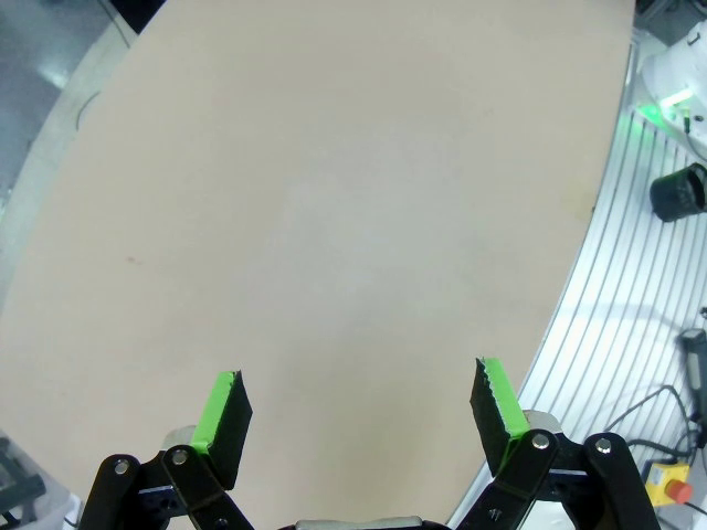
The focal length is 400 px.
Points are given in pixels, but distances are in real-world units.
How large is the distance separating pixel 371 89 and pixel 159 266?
300 mm

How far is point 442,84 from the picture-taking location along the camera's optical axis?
413mm

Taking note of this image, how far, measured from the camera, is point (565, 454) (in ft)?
0.287

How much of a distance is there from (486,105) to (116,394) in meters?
0.534

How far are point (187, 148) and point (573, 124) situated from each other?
0.453 meters

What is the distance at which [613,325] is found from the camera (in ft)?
1.751

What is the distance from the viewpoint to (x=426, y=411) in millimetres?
387

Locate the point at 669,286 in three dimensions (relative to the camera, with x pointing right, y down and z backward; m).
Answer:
(0.547, 0.027, -0.540)

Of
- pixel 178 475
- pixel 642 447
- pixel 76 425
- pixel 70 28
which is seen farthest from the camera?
pixel 70 28

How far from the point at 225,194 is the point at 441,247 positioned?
23.0 centimetres

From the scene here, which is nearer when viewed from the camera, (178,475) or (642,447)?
(178,475)

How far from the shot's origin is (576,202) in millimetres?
405

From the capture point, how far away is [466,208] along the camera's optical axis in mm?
403

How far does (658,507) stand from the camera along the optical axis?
45.0 centimetres

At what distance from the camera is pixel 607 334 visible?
53.3 cm

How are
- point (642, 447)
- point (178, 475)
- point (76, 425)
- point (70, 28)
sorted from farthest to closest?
point (70, 28), point (642, 447), point (76, 425), point (178, 475)

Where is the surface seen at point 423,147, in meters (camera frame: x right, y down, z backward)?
(0.074, -0.131, -0.407)

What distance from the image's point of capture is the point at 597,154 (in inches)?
16.14

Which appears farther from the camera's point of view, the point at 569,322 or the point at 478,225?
the point at 569,322

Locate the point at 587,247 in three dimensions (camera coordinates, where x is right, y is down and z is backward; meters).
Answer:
(0.359, -0.035, -0.544)

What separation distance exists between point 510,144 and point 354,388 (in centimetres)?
31.3

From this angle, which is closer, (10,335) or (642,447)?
(10,335)

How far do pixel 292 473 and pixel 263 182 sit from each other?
30.6 cm
